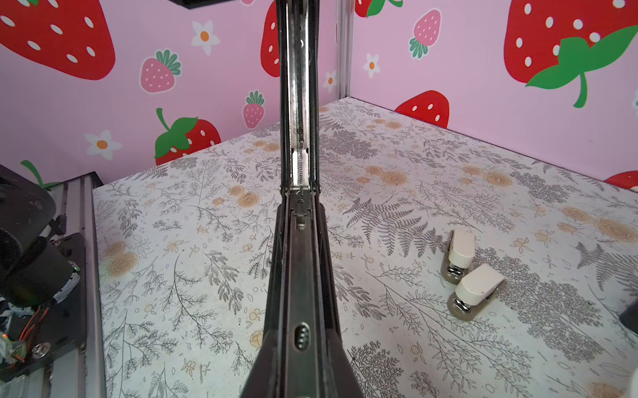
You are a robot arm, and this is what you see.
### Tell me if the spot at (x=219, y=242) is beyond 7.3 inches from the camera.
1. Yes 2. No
1

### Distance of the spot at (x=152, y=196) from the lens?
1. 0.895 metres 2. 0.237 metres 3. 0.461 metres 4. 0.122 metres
3

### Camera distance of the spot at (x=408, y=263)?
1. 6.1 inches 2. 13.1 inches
2

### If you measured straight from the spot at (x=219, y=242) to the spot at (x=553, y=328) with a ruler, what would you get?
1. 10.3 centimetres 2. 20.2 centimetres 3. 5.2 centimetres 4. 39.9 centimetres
4

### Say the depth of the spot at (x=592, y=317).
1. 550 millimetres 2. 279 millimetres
2

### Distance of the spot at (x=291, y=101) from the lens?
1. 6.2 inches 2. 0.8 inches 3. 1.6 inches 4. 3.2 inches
1

